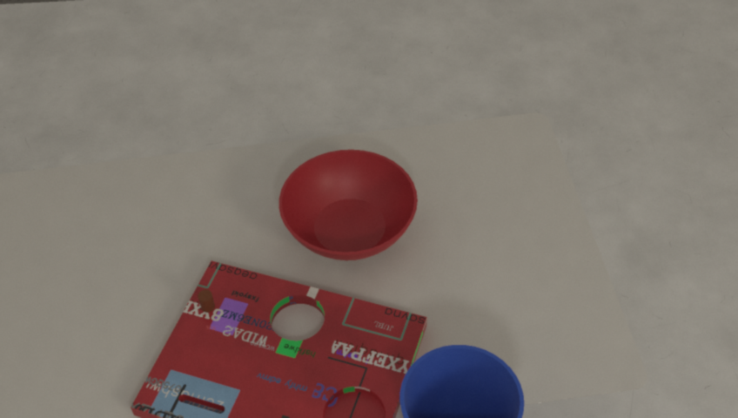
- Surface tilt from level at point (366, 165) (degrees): 64 degrees
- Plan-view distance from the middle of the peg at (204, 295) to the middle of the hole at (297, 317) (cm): 8 cm
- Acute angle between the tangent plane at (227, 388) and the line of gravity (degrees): 90 degrees
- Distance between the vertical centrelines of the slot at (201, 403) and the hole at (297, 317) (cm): 11 cm
